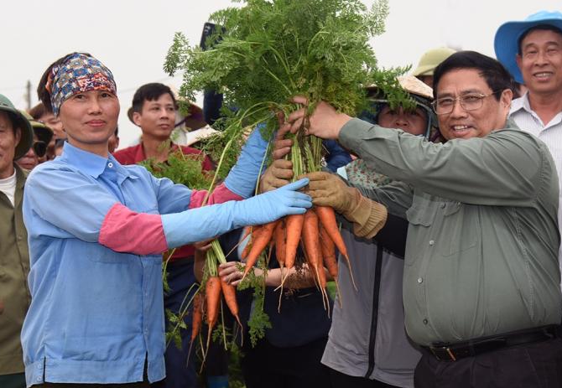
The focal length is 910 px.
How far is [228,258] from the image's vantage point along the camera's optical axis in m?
4.25

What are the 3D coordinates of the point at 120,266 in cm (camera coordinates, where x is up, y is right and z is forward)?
(-28, -63, 361)

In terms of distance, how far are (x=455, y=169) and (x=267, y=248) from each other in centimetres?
104

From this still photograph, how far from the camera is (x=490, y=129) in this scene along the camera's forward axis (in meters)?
3.32

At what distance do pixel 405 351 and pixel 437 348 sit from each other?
0.73 meters

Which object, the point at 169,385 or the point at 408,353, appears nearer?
the point at 408,353

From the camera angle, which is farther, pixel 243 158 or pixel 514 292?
pixel 243 158

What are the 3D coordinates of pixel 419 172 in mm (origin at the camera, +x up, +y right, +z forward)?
(73, 466, 3042)

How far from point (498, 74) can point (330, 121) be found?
0.64m

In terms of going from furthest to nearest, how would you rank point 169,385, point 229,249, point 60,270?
point 169,385
point 229,249
point 60,270

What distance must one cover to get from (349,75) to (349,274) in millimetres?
1043

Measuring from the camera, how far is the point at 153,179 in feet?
13.1

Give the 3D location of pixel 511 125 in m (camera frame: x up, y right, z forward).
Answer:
(0.25, 0.84, 3.31)

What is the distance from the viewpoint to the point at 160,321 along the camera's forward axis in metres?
3.78

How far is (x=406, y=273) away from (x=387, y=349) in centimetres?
63

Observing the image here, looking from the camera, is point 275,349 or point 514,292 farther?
point 275,349

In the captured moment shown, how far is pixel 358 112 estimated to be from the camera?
3.70 m

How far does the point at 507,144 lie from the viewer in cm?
307

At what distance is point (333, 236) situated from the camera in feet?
11.7

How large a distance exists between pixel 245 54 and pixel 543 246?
130 centimetres

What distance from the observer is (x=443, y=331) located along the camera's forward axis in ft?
9.91

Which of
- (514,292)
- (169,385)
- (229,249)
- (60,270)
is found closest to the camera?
(514,292)

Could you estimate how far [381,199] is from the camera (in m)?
3.76
